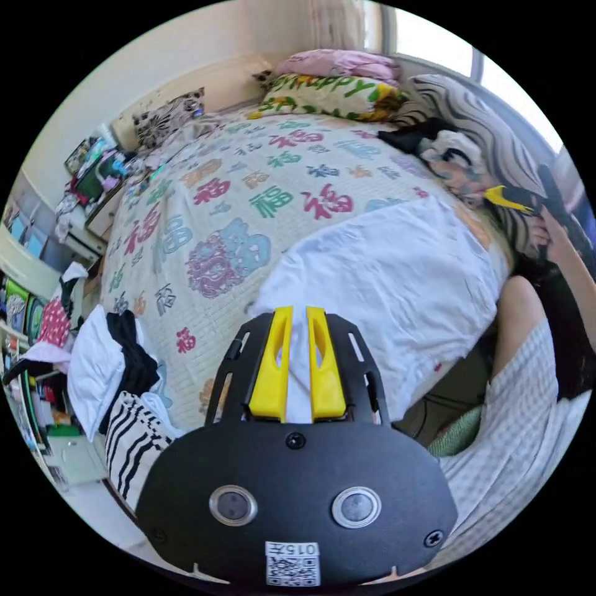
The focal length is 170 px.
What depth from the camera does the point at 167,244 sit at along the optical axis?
42.4cm

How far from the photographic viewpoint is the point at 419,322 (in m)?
0.311

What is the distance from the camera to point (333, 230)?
0.377m

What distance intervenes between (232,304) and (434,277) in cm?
46.4

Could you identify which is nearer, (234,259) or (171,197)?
(234,259)

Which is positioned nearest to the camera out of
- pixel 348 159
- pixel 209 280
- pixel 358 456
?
pixel 358 456

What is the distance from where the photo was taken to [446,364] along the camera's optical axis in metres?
0.301

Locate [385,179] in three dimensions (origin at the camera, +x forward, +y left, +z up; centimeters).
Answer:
(44.9, -28.0, 41.3)

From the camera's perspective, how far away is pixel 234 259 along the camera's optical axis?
15.40 inches

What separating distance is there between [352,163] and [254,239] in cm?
45.3

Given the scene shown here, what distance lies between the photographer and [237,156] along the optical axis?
0.570m

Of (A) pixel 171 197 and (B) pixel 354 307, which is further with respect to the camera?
(A) pixel 171 197

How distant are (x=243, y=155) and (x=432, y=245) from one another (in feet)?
2.592

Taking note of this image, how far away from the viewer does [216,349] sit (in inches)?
13.04

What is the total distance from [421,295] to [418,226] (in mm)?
209

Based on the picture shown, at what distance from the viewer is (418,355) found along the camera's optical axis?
29.7 cm

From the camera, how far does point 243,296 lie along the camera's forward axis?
36.2cm

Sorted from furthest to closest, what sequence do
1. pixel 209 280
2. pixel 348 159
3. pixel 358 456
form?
pixel 348 159, pixel 209 280, pixel 358 456

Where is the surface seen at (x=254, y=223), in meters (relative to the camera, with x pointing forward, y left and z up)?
(0.421, 0.124, 0.212)

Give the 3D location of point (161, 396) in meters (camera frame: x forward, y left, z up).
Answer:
(0.306, 0.342, -0.225)

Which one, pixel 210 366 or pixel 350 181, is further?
pixel 350 181

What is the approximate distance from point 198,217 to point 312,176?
1.249ft

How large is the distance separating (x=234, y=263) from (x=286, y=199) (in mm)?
233
